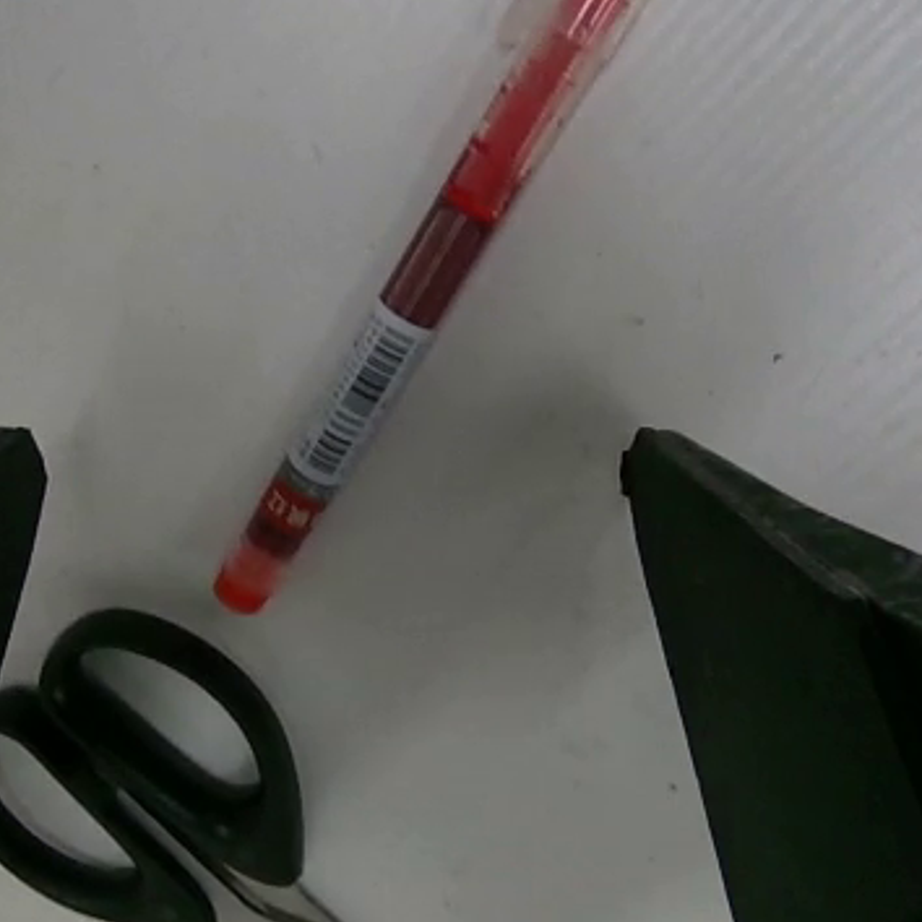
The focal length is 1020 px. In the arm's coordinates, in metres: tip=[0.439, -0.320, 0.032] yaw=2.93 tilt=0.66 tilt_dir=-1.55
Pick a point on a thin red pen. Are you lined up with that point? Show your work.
Thin red pen: at (506, 183)
Where the gripper would land if lowered straight down: (338, 440)
Gap right in the image ≈ 0.023 m
Gap up in the image ≈ 0.039 m
Image right, in the arm's axes = (cos(yaw), sin(yaw)) = (cos(2.93), sin(2.93)) = (-0.978, 0.210)
Image up, in the arm's axes = (-sin(yaw), cos(yaw)) = (-0.210, -0.978)
Move = gap right × image right + gap up × image up = 0.023 × (-0.978, 0.210) + 0.039 × (-0.210, -0.978) = (-0.031, -0.033) m
New position = tip + move = (0.439, -0.320) + (-0.031, -0.033) = (0.408, -0.353) m
Length of the move = √((-0.031)² + (-0.033)²) = 0.045 m
Lined up (within 0.02 m)? 0.045 ≥ 0.02, so no
